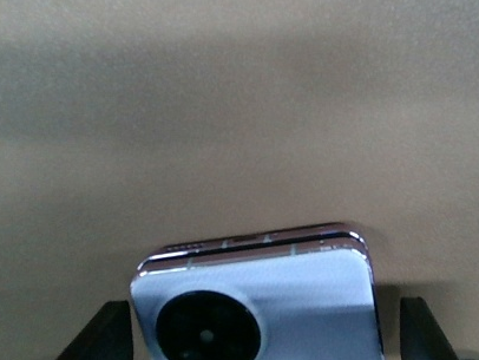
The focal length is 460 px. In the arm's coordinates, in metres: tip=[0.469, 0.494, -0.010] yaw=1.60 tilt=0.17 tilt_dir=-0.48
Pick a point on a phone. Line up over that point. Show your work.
Phone: at (261, 328)
Where the gripper would land: (266, 307)
Gap right in the picture ≈ 0.002 m
Gap up in the picture ≈ 0.010 m (as if seen from straight overhead; perspective puts the point's pixel below the landing spot)
Picture right, in the arm's axes = (cos(yaw), sin(yaw)) = (cos(1.60), sin(1.60)) = (-0.029, 1.000)
Picture up, in the arm's axes = (-sin(yaw), cos(yaw)) = (-1.000, -0.029)
Move = gap right · picture right + gap up · picture up = 0.002 · (-0.029, 1.000) + 0.010 · (-1.000, -0.029) = (-0.010, 0.002) m
Target = tip + move = (0.469, 0.494) + (-0.010, 0.002) = (0.459, 0.496) m
Length of the move = √((-0.010)² + 0.002²) = 0.010 m
Already lined up (within 0.02 m)? 0.010 < 0.02, so yes
